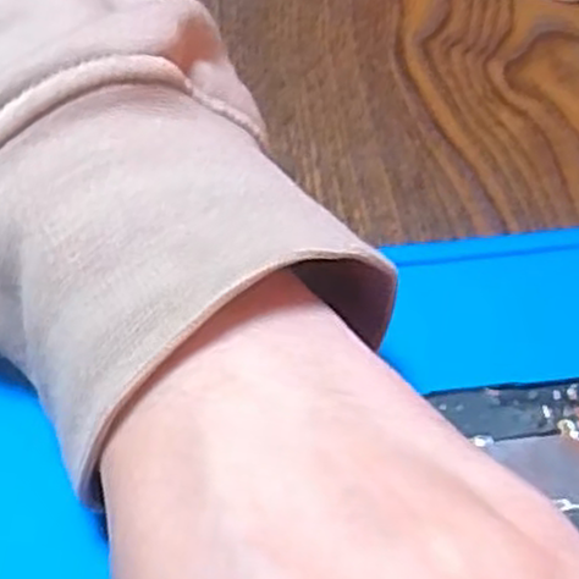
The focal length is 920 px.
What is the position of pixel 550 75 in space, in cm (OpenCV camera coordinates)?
(8.4, -6.9, 29.2)

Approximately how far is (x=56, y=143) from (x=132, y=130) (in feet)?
0.051

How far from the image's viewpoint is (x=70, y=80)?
0.617ft

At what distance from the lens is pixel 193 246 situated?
6.69 inches

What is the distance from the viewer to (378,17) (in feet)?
1.018

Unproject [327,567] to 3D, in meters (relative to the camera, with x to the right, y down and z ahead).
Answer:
(0.005, 0.037, 0.127)

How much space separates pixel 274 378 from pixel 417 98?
15.2 cm

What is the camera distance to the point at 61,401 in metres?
0.176

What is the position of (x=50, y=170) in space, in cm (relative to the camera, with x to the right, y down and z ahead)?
(-4.8, -2.4, 18.5)

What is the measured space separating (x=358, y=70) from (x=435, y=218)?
0.222 feet

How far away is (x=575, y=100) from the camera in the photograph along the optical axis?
0.934ft

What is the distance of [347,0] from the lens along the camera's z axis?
31.7 centimetres

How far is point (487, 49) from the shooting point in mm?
301

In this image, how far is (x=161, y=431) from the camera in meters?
0.159

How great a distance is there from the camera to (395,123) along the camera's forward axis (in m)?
0.276

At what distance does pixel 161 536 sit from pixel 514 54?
21.6cm

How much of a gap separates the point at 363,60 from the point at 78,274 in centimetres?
15.6

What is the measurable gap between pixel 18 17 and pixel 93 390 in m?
0.101
